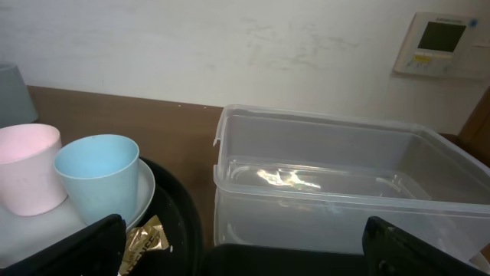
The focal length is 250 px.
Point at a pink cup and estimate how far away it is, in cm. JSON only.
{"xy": [33, 192], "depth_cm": 25.7}
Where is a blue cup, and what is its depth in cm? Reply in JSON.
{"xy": [96, 161], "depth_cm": 28.3}
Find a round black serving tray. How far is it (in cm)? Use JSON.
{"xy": [176, 261], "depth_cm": 25.5}
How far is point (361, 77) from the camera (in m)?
0.58
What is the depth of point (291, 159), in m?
0.42
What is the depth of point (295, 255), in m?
0.24
